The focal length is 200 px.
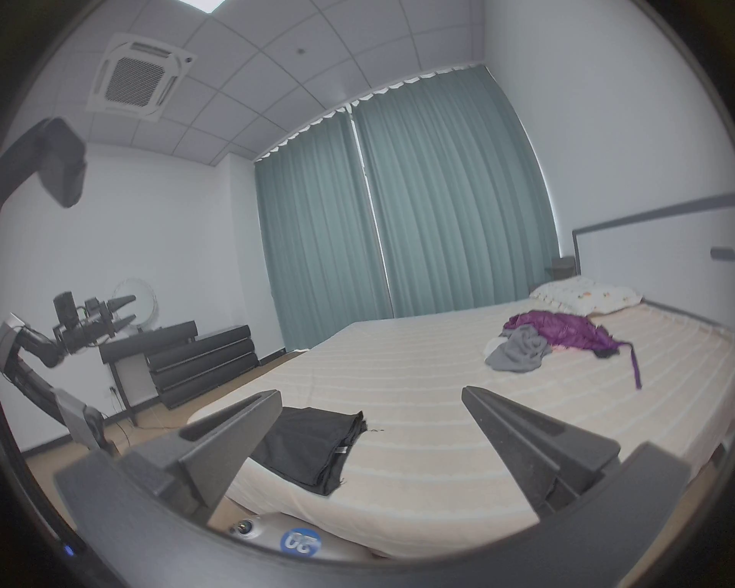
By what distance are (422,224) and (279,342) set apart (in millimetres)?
2302

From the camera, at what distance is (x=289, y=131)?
2.054 meters

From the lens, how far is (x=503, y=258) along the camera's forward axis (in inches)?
60.85

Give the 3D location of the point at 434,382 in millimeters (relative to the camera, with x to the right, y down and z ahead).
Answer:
(219, 285, 596)

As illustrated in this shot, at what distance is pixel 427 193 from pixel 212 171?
9.851 feet

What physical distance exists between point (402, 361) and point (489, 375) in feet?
1.175

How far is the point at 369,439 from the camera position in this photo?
1.327 ft

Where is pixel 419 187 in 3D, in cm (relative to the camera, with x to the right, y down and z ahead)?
(49.5, -100.9, 170.2)

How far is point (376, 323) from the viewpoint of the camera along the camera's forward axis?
5.363 feet

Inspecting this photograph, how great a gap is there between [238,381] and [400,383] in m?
1.991

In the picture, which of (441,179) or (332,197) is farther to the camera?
(332,197)

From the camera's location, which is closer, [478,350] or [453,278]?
[478,350]

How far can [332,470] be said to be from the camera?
1.047ft

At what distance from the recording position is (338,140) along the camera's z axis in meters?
1.911

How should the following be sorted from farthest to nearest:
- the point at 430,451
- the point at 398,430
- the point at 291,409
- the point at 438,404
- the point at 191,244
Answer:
the point at 191,244, the point at 291,409, the point at 438,404, the point at 398,430, the point at 430,451

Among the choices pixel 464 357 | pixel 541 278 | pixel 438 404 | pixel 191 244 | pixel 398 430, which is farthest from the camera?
pixel 191 244

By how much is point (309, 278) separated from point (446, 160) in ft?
6.344

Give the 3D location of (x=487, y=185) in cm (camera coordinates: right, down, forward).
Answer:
(108.1, -97.6, 148.1)

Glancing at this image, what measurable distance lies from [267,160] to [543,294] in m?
3.557

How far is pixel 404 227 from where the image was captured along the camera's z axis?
1822 mm

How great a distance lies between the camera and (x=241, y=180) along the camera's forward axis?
223.6cm

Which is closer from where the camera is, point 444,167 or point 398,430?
point 398,430

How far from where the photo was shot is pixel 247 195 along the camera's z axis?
2.328 meters
